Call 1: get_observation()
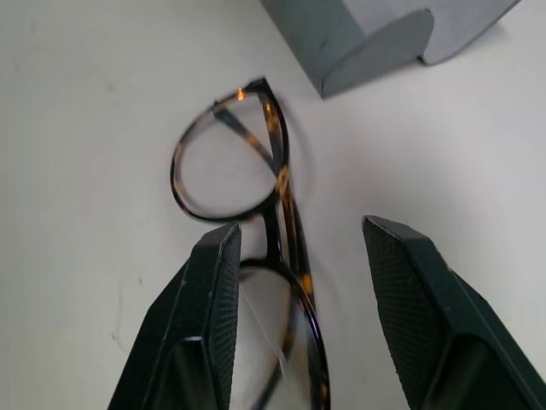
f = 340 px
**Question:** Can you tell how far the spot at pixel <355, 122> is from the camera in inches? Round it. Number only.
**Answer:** 6

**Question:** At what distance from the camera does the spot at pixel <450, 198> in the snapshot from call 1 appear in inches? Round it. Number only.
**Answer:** 6

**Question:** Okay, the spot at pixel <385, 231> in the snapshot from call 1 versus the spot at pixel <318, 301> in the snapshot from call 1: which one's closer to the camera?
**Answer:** spot at pixel <385, 231> in the snapshot from call 1

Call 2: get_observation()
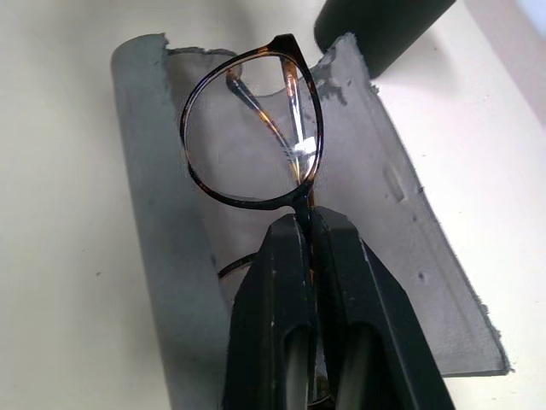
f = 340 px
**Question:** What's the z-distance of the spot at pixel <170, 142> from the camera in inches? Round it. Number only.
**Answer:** 5

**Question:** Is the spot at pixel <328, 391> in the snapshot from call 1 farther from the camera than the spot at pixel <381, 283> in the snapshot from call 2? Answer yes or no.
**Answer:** yes

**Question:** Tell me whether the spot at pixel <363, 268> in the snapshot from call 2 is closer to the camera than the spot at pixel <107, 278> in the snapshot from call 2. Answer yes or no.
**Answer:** yes

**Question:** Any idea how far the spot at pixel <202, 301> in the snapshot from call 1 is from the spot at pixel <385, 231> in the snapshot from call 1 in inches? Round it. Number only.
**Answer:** 2

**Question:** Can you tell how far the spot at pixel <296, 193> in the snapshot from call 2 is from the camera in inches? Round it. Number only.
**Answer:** 4

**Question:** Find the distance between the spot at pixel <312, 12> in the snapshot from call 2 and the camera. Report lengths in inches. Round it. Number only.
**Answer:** 10

